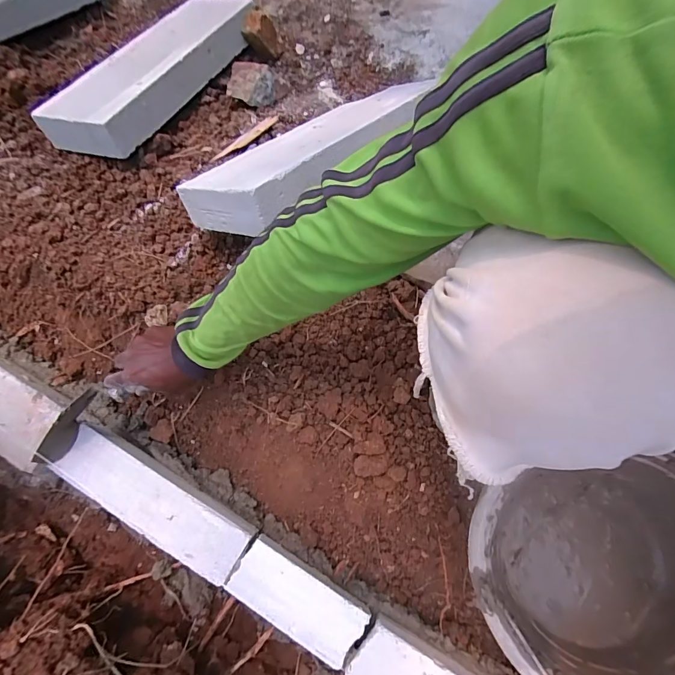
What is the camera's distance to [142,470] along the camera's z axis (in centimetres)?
57.0

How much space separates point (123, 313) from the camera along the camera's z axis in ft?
2.088

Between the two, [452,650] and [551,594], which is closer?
[551,594]

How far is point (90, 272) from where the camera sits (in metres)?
0.651

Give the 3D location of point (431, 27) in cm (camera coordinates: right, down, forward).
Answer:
(26.0, -85.9, 104.5)

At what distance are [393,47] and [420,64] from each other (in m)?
0.103

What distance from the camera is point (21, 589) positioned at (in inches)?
19.40

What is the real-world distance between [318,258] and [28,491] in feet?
2.215

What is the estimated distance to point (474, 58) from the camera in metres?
0.176

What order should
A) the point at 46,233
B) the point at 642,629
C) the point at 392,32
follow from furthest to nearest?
the point at 392,32
the point at 46,233
the point at 642,629

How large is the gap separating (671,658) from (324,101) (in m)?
1.193

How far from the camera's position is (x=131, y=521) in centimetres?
54.6

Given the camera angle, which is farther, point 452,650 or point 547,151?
point 452,650

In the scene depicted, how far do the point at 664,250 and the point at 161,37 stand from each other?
118.2cm

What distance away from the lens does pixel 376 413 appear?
58.3cm

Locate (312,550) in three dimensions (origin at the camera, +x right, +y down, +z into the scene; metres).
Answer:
(-0.040, 0.342, 0.603)

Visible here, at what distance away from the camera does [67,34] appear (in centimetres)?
114.1

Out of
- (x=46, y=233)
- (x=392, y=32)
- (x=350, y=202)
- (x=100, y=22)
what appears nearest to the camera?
(x=350, y=202)

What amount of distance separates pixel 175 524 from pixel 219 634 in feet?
0.566

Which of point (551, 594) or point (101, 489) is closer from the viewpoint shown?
point (551, 594)

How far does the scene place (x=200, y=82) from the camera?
935mm

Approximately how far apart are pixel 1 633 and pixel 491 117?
65.3 cm

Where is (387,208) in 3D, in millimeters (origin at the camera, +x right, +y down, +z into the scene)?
(34, -89, 259)
